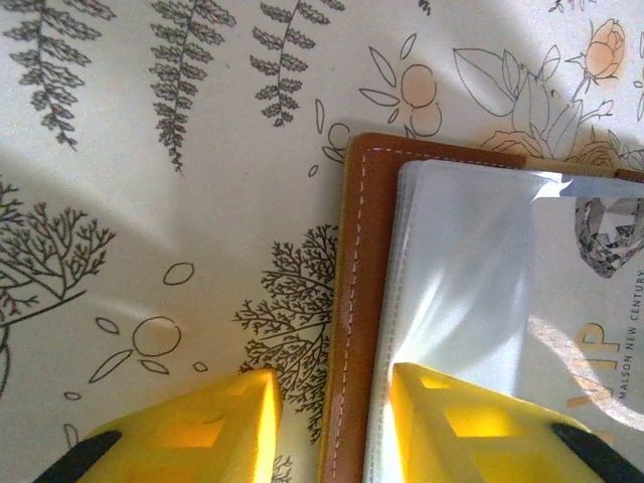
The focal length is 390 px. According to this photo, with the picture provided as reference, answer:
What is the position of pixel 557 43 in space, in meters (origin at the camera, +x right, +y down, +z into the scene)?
(0.067, -0.057, 0.111)

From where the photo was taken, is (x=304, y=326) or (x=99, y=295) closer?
(x=99, y=295)

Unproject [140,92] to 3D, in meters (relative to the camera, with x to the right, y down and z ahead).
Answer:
(-0.033, -0.027, 0.070)

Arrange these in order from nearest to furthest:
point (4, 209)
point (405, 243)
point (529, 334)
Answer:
point (4, 209) < point (405, 243) < point (529, 334)

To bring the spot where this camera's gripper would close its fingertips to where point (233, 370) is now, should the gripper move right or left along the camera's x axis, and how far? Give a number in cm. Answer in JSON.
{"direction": "left", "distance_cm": 2.3}

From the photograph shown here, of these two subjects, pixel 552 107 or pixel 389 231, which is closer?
pixel 389 231

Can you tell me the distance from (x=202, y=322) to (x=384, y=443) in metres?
0.057

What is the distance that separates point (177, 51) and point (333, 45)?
1.27 inches

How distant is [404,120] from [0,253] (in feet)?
0.281

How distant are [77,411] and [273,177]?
0.199 feet

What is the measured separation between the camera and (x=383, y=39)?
0.290ft

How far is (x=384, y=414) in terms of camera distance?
99mm

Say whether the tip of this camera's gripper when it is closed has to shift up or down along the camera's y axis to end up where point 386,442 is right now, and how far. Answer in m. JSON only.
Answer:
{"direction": "down", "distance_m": 0.017}

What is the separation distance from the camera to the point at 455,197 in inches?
3.58

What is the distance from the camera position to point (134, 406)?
0.081m

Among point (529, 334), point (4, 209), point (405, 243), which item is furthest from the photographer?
point (529, 334)

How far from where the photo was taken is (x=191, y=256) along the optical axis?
0.080m

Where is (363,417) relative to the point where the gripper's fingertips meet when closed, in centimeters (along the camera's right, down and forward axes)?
(0.8, 1.0, 0.5)

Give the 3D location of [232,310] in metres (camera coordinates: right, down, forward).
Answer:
(-0.020, 0.015, 0.086)

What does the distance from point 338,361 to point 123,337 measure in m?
0.047

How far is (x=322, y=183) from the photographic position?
0.292 feet

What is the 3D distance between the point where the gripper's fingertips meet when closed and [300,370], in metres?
0.009

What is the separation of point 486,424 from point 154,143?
0.265 ft

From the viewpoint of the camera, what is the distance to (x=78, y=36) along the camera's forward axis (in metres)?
0.065

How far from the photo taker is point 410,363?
0.090 m

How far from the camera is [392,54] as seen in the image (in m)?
0.090

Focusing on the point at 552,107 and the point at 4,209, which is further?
the point at 552,107
